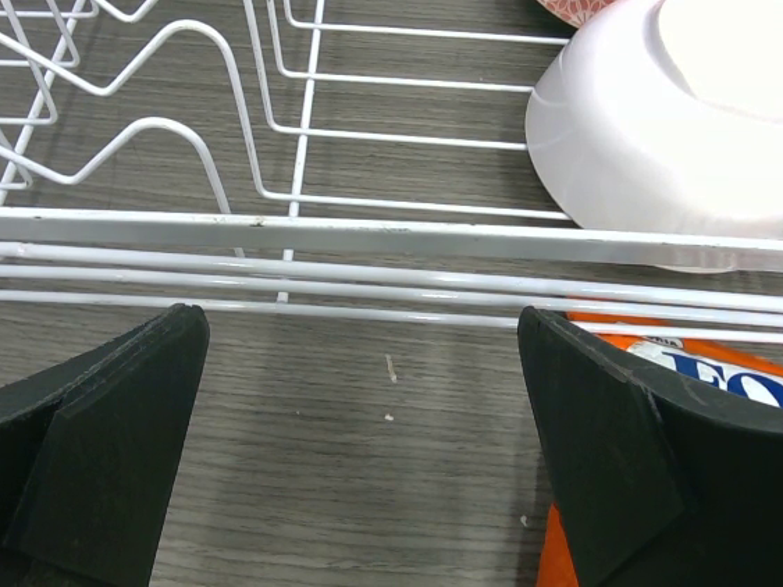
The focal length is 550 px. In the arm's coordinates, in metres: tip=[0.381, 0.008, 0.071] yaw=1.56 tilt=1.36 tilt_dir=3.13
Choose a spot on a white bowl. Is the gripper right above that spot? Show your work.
White bowl: at (673, 114)
Where the gripper would land: (362, 378)
Gap right in the picture ≈ 0.096 m
Gap up in the picture ≈ 0.063 m
Picture right, in the arm's axes = (cos(yaw), sin(yaw)) = (cos(1.56), sin(1.56)) = (0.011, 1.000)
Picture up, in the arm's axes = (-sin(yaw), cos(yaw)) = (-1.000, 0.011)
Move = gap right × picture right + gap up × picture up = 0.096 × (0.011, 1.000) + 0.063 × (-1.000, 0.011) = (-0.062, 0.097) m
New position = tip + move = (0.381, 0.008) + (-0.062, 0.097) = (0.319, 0.105) m
Length of the move = √((-0.062)² + 0.097²) = 0.115 m
Lined up (within 0.02 m)? 0.115 ≥ 0.02, so no
